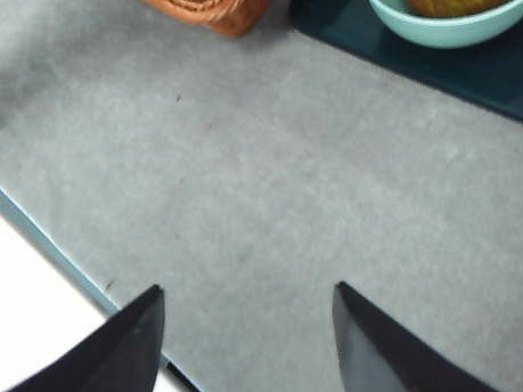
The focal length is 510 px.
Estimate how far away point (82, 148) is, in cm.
43.5
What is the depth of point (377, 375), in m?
0.090
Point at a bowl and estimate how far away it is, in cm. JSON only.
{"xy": [465, 30], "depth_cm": 30.5}
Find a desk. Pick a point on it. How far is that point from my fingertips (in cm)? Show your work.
Where the fingertips would meet: at (250, 300), depth ≈ 12.3 cm
Desk: at (328, 192), depth ≈ 34.4 cm
Forward = object depth − fingertip depth = 34.4 − 12.3 = 22.1 cm
Right of the fingertips ≈ 5.4 cm
Down from the fingertips ≈ -2.0 cm
Distance = √(forward² + right² + down²) = √(22.1² + 5.4² + (-2.0)²) = 22.8 cm
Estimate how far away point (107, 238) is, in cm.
39.0
